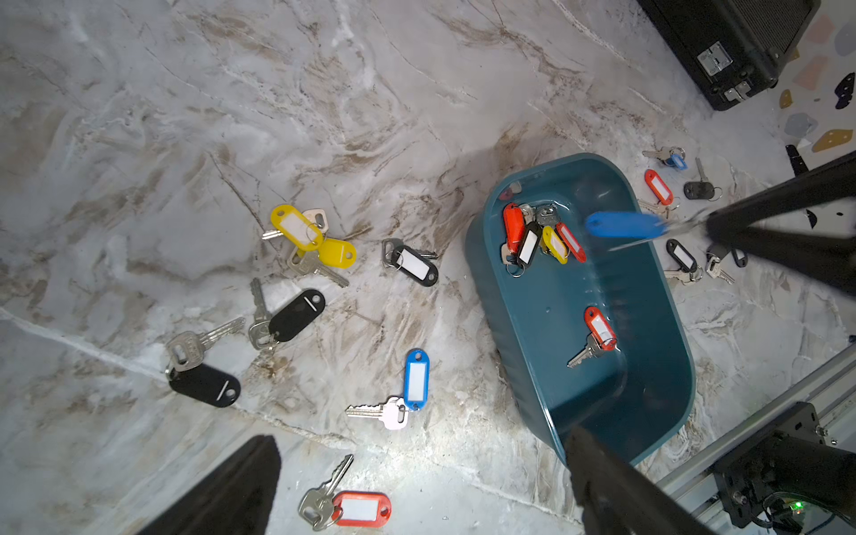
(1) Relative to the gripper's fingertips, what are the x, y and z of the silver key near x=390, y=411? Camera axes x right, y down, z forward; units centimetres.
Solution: (-2.8, 5.6, 16.3)
